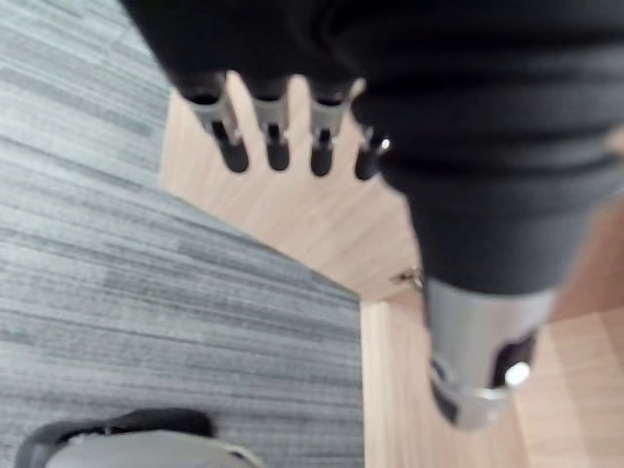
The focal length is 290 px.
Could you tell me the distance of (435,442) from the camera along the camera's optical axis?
0.48 metres

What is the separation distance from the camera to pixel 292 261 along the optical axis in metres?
0.56

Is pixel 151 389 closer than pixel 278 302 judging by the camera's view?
Yes

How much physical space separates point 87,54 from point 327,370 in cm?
71.5

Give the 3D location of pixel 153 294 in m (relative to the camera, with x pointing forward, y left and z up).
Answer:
(0.421, 0.236, -0.078)

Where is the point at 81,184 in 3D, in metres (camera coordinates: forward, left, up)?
(0.438, 0.351, 0.082)

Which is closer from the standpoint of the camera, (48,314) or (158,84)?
(48,314)

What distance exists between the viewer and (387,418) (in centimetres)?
46.7

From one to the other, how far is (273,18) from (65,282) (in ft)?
1.52

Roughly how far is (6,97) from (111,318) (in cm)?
37.6

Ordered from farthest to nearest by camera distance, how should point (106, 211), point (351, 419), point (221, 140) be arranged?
1. point (351, 419)
2. point (106, 211)
3. point (221, 140)

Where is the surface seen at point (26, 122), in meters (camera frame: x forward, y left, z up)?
(0.437, 0.435, 0.175)

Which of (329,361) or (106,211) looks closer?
(106,211)

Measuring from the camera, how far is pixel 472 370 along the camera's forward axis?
46 mm

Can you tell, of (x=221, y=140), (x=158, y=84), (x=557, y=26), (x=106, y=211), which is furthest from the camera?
(x=158, y=84)

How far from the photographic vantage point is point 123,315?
393mm

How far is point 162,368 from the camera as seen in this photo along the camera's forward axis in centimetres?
38.9

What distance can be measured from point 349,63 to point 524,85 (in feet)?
0.09

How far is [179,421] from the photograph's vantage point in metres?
0.36

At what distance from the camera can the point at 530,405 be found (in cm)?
57.8

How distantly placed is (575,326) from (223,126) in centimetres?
72.3

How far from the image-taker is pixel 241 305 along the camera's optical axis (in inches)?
18.80

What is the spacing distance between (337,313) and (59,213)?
46.0 centimetres
